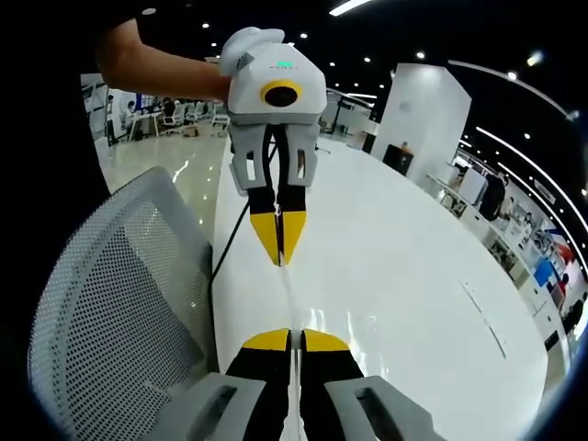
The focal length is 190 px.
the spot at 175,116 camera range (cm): 363
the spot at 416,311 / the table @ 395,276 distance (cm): 9
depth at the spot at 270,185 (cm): 17
